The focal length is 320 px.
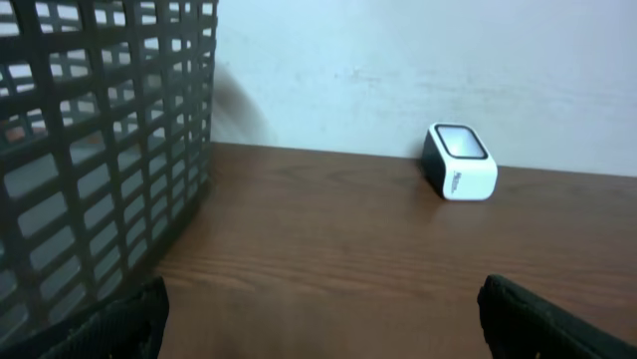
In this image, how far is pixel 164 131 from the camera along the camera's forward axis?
0.896ft

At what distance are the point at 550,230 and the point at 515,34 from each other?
0.328 m

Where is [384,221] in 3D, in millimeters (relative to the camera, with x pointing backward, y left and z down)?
(-444, -88, 58)

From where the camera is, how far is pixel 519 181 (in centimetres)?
59.3

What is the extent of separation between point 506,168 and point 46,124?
0.707 m

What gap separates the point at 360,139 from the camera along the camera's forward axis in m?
0.622

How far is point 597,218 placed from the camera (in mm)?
502

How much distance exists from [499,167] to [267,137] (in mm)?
467

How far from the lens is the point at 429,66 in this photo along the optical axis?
1.843ft

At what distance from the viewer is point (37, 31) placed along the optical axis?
5.54 inches

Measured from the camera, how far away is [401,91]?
0.581 metres

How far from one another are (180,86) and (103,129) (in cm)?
10.4

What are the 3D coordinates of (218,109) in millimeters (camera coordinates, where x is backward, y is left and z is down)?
(-591, 187, -129)

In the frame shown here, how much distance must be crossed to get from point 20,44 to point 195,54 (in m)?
0.177

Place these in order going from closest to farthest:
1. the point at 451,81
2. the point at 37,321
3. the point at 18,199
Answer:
the point at 18,199 → the point at 37,321 → the point at 451,81

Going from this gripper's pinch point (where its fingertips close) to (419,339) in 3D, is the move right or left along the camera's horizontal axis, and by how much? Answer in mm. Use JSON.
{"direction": "right", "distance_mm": 89}

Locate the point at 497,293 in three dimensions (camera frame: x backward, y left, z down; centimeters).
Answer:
(-8.6, -4.7, 3.1)

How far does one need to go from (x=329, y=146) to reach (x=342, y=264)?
1.019 ft

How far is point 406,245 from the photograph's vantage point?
0.402m

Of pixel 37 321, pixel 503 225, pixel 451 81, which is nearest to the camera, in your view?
pixel 37 321

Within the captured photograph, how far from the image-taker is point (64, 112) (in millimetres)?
172

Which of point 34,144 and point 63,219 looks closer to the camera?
point 34,144

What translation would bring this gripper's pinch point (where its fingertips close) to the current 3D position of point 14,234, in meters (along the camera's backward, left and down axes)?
(-0.058, 0.145, -0.007)

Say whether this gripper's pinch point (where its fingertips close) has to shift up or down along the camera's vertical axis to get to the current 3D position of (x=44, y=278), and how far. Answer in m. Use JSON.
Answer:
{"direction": "down", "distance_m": 0.021}

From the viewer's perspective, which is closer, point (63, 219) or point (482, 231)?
point (63, 219)

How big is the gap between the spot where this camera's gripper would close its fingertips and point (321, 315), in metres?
0.226

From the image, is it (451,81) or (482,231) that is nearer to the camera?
(482,231)
